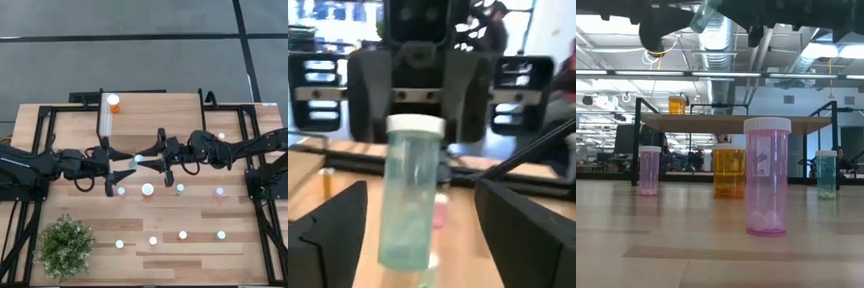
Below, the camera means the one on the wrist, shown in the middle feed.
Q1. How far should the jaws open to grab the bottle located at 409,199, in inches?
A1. Approx. 0.8in

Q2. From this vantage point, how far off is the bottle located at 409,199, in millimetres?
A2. Approx. 107mm

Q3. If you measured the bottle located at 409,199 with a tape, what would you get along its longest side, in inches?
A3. Approx. 2.5in

